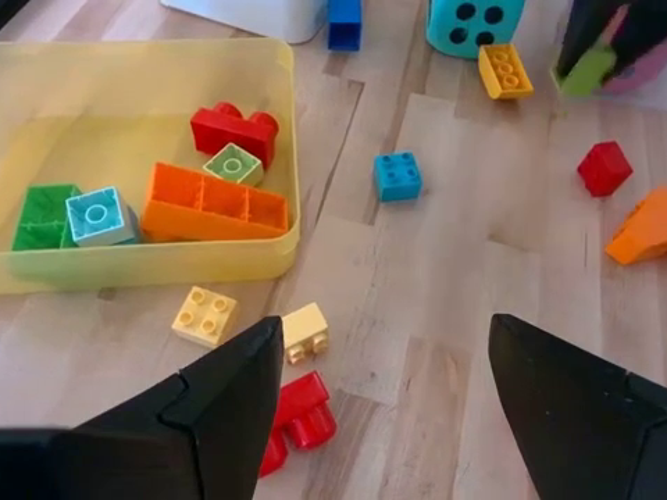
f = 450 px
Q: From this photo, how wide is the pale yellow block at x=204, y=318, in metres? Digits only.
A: 0.034
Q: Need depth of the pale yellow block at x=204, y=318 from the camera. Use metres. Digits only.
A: 0.289
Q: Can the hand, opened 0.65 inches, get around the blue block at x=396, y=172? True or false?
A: False.
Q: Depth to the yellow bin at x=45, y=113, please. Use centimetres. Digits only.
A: 38.5
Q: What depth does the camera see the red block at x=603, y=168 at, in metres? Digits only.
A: 0.361
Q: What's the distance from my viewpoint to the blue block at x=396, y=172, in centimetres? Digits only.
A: 35.5
